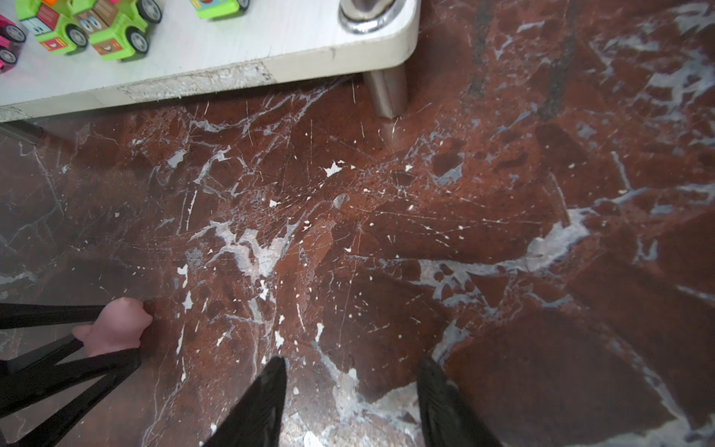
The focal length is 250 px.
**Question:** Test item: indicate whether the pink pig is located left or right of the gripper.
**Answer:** Left

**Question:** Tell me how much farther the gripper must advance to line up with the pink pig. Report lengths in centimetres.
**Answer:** 6.8 cm

